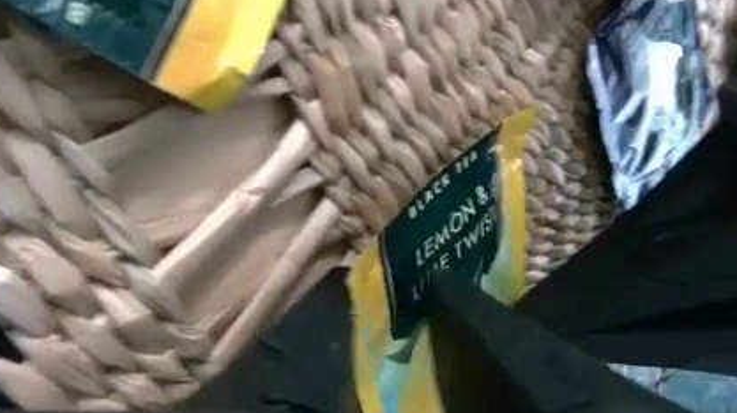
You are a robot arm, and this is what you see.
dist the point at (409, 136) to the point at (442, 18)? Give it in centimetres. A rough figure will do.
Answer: 2 cm
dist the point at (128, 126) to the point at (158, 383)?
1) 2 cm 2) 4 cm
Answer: 2
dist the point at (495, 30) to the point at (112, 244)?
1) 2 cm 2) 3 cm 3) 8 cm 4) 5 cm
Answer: 3
